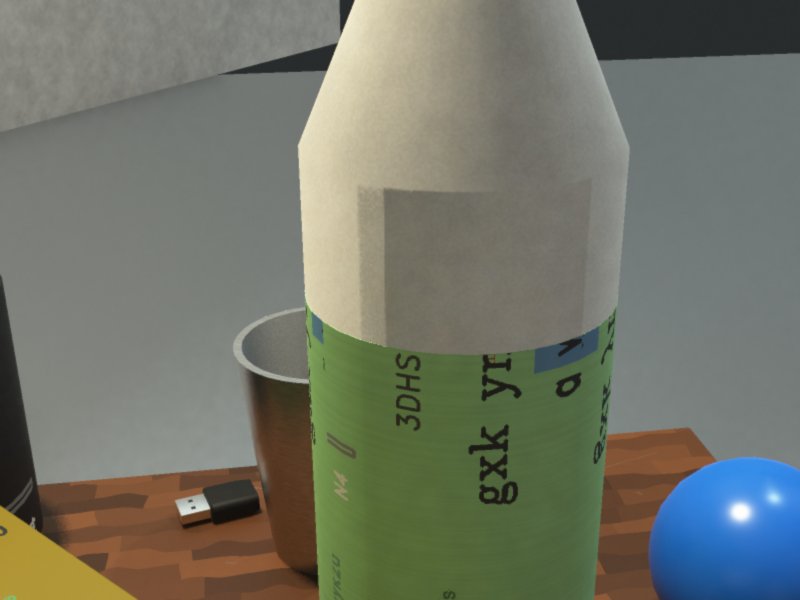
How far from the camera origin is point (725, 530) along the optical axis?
317 mm

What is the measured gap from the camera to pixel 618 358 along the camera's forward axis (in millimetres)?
1989

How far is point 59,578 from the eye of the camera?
30.4 cm

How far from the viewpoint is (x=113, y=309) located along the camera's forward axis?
2226 mm

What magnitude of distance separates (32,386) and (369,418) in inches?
70.94

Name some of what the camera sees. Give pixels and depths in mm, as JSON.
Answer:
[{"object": "plug", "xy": [219, 502], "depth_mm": 419}]

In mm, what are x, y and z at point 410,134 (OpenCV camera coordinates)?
(2, -33, 208)

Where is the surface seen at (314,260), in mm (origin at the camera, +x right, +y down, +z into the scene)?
(-19, -9, 234)

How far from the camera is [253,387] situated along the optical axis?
35.9 centimetres

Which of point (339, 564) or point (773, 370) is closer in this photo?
point (339, 564)

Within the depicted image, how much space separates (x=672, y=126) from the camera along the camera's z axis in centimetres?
368.6

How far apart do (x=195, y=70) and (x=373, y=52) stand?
14.729 ft

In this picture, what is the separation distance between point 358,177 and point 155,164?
3.189 metres

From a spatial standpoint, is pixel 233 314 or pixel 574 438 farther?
pixel 233 314

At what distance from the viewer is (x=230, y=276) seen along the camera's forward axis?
239.6 cm

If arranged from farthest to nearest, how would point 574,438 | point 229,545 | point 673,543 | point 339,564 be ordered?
point 229,545 > point 673,543 > point 339,564 > point 574,438

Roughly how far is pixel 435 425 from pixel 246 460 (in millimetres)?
1476

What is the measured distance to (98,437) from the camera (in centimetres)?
173.3
